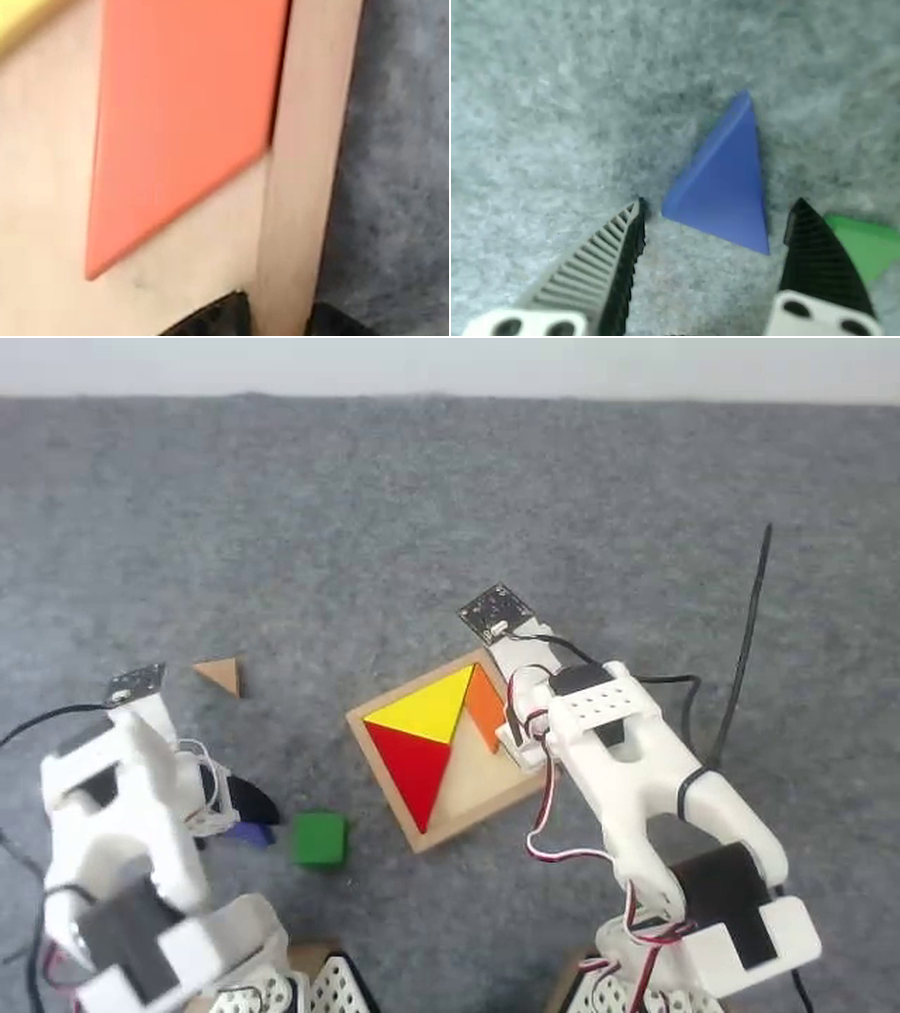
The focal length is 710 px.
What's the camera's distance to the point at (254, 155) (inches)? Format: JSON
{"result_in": 4.4}
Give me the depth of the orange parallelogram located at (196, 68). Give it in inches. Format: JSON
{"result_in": 4.3}
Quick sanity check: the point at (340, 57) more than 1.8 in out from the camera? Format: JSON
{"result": true}
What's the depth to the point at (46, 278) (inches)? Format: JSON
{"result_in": 4.9}
